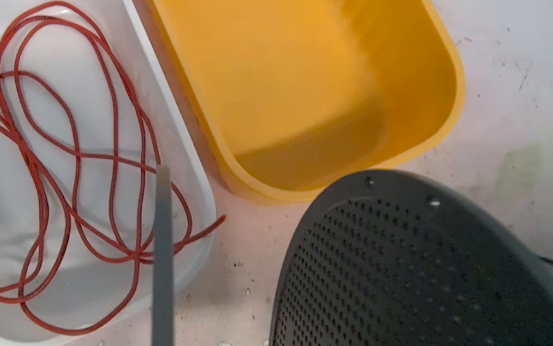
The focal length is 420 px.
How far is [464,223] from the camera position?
10.5cm

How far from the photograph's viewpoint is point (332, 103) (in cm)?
36.6

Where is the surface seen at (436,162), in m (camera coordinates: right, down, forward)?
(0.115, -0.003, 0.378)

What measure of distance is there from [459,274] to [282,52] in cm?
28.7

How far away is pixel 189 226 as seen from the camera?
0.28m

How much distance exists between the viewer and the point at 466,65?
408 millimetres

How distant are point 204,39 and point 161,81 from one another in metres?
0.10

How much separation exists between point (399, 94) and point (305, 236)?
0.692 feet

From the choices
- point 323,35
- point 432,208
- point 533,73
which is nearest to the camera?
point 432,208

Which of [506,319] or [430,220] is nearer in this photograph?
[506,319]

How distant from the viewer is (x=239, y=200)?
0.33 metres

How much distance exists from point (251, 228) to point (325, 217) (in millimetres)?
166

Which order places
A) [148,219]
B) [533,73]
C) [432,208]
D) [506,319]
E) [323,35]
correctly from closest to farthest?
1. [506,319]
2. [432,208]
3. [148,219]
4. [323,35]
5. [533,73]

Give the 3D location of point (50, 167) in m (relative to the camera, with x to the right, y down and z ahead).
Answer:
(-0.170, -0.005, 0.292)

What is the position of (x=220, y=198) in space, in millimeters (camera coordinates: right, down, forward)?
(-45, 20, 323)

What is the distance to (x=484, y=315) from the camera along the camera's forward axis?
9.7 cm

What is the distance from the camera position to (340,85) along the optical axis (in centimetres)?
37.2

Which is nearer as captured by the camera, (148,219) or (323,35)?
(148,219)

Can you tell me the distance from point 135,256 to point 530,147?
0.32 m

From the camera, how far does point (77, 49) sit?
1.057 ft

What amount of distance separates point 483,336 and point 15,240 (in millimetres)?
286

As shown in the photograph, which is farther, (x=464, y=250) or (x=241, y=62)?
(x=241, y=62)

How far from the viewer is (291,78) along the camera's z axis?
1.193 feet
